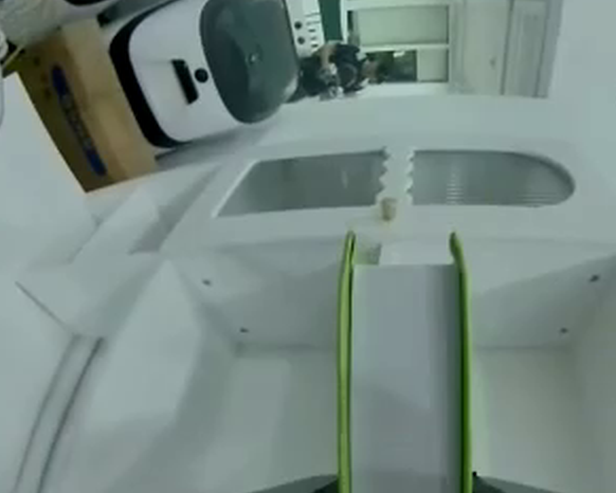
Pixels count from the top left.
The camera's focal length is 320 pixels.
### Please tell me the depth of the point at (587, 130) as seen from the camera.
1.13 metres

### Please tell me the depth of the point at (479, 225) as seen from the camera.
0.34 metres

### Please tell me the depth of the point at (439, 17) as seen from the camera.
4.65 metres

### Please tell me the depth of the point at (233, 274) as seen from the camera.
0.48 metres

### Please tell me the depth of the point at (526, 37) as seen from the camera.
1.79 metres

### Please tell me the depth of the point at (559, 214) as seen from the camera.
0.32 metres

